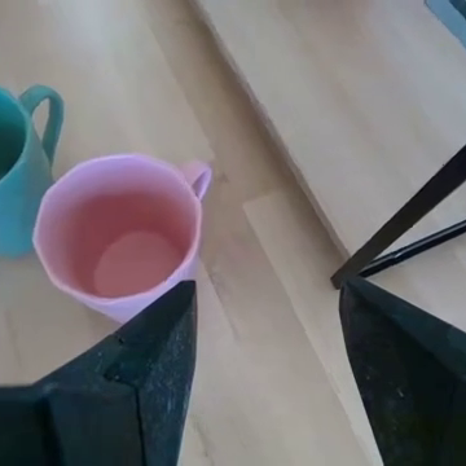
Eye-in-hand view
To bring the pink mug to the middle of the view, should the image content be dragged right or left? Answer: Right.
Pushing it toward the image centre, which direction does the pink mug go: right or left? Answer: Right.
